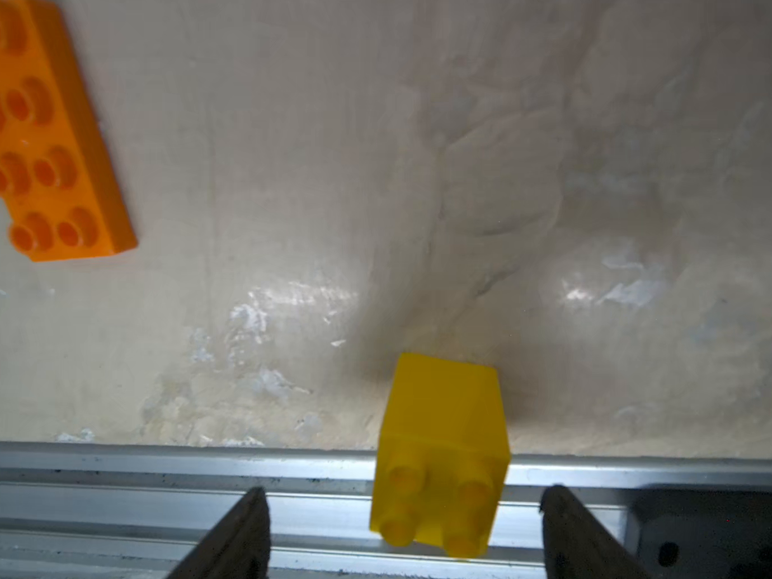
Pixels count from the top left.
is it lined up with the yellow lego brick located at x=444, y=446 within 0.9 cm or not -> Nope
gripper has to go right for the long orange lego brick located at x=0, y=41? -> Nope
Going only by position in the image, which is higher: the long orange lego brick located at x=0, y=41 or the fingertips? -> The long orange lego brick located at x=0, y=41
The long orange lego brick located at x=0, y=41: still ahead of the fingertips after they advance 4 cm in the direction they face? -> Yep
